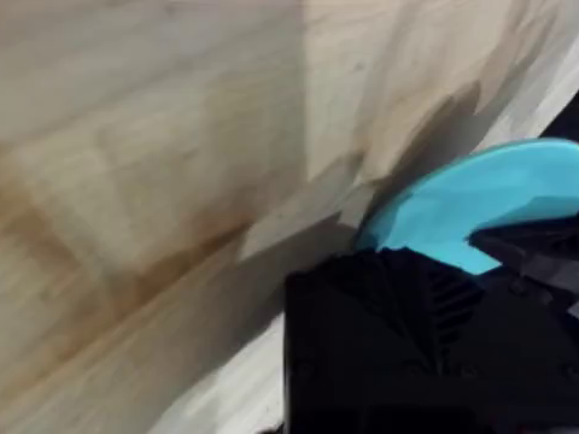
Query: Estimate the camera's range to the point at (110, 248).
Result: about 7.2 cm
Query: Estimate the camera's range to the point at (385, 308).
Result: about 15.5 cm
Query: Estimate the camera's range to the point at (81, 351).
Result: about 8.3 cm
Query: Estimate the camera's range to the point at (518, 252).
Result: about 22.9 cm
Query: Estimate the camera's range to the point at (555, 98).
Result: about 56.7 cm
Query: Estimate the camera's range to the point at (171, 408).
Result: about 14.5 cm
